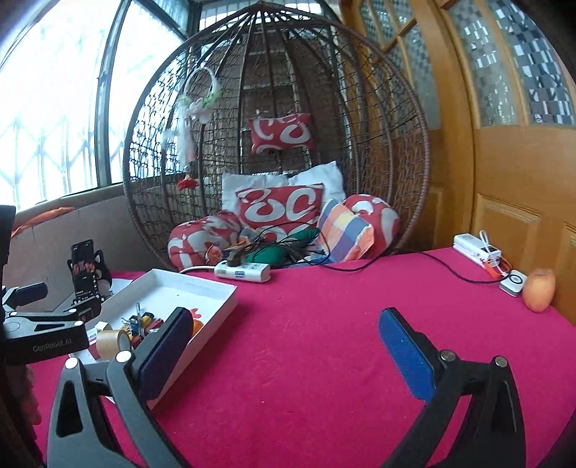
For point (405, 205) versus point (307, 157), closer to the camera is point (405, 205).
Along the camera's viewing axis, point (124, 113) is 81.7cm out.
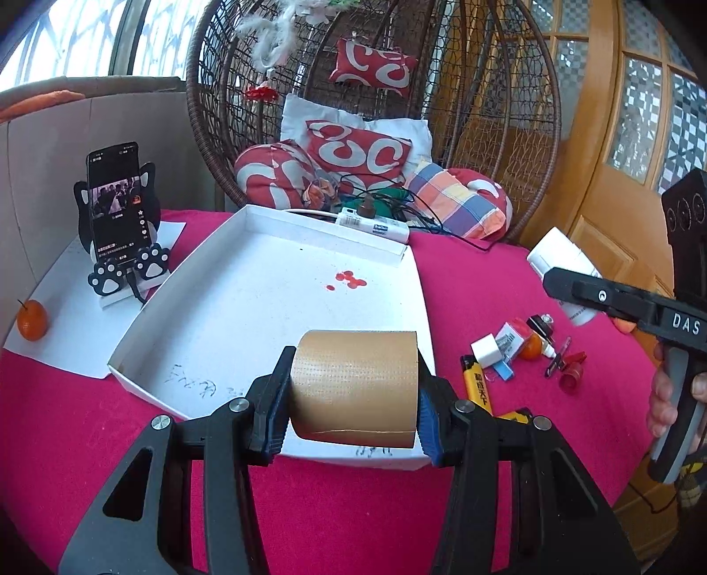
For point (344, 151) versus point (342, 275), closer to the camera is point (342, 275).
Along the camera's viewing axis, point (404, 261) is 38.7cm out.
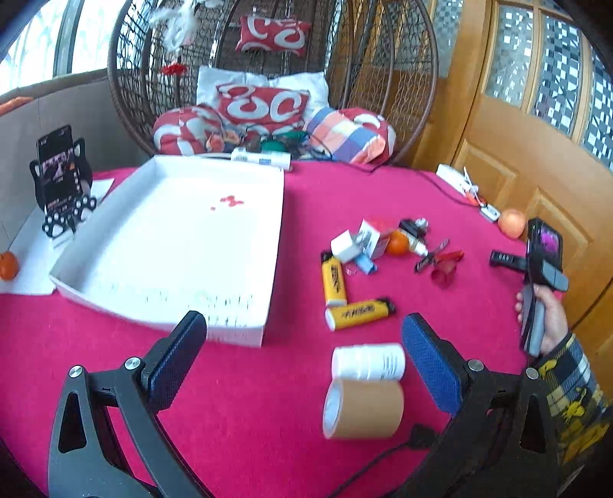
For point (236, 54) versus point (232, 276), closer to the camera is point (232, 276).
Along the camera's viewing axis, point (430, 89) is 55.8cm out.
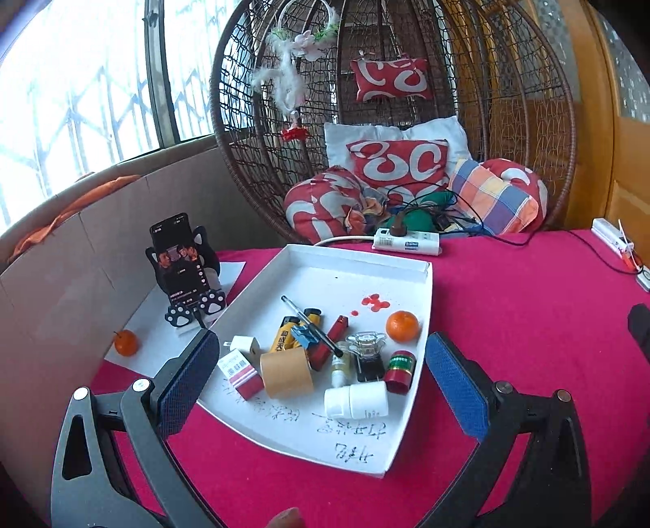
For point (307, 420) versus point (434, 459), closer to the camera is point (434, 459).
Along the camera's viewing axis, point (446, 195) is 69.1cm out.
